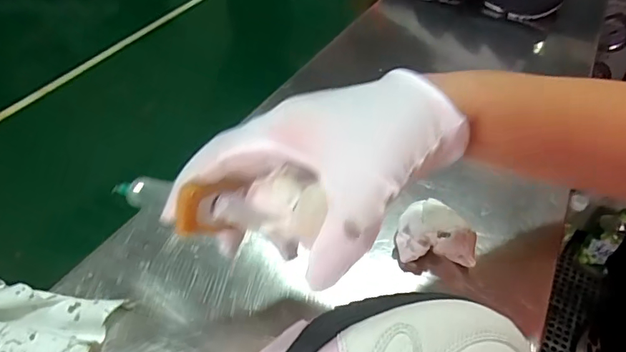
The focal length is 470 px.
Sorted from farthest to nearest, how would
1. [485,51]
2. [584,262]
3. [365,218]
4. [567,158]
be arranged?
[584,262] > [485,51] > [567,158] > [365,218]

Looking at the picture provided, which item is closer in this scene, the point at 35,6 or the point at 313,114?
the point at 313,114

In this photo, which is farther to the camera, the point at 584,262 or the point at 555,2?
the point at 584,262

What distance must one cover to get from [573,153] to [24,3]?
0.88m

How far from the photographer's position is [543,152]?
0.879ft

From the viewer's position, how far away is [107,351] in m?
0.29

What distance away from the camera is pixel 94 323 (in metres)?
0.29

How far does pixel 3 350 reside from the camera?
266 millimetres

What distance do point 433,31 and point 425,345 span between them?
57.7 centimetres

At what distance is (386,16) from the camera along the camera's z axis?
704 millimetres

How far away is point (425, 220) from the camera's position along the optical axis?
0.34 meters

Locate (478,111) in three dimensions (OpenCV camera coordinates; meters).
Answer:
(0.082, -0.032, 0.231)

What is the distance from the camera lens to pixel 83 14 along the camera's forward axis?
889 mm

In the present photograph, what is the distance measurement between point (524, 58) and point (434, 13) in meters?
0.15

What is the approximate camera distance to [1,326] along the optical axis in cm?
27.8

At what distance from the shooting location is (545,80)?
26.7 cm

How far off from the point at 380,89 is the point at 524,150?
0.10 m

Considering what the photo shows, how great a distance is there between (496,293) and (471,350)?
0.451ft

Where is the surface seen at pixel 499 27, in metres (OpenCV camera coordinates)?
(0.266, -0.211, 0.662)

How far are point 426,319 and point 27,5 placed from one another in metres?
0.88

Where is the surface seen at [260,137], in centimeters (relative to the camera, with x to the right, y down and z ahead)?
(-2.5, -1.8, 22.7)

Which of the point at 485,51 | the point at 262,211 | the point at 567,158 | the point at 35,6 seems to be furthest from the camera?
the point at 35,6

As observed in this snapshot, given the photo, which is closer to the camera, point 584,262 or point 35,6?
point 35,6
